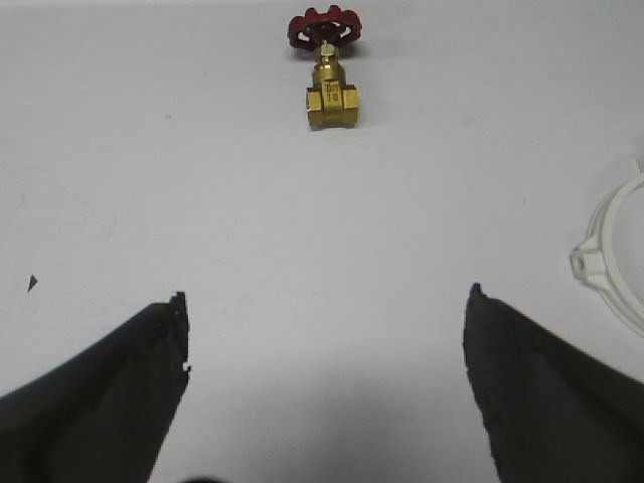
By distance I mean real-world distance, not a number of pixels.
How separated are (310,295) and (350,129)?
12.3 cm

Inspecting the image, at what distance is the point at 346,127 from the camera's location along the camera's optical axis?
353 mm

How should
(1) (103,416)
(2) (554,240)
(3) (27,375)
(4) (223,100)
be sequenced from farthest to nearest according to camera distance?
1. (4) (223,100)
2. (2) (554,240)
3. (3) (27,375)
4. (1) (103,416)

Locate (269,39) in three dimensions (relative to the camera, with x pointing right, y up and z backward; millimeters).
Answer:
(-41, 135, -374)

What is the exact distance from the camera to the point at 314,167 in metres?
0.342

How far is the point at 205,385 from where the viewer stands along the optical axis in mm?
294

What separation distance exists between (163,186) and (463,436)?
0.245 m

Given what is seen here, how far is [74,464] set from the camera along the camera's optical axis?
0.237 feet

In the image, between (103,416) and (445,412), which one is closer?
(103,416)

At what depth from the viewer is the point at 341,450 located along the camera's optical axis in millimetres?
286

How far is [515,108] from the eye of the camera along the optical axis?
363 mm

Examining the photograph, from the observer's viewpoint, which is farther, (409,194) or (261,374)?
(409,194)

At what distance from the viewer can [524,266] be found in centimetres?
32.5

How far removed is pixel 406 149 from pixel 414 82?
2.20 inches

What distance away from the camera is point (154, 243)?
321mm

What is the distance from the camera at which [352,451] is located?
0.286 metres

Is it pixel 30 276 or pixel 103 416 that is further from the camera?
pixel 30 276

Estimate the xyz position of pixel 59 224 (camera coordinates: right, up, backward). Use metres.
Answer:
(-0.170, -0.004, -0.322)

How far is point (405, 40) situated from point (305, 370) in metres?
0.252

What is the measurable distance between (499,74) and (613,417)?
0.345 metres

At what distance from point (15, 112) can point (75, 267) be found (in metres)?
0.124

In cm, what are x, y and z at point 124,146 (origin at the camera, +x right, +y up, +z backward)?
(-13.7, 5.0, -34.2)

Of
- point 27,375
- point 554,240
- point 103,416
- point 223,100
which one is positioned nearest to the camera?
point 103,416
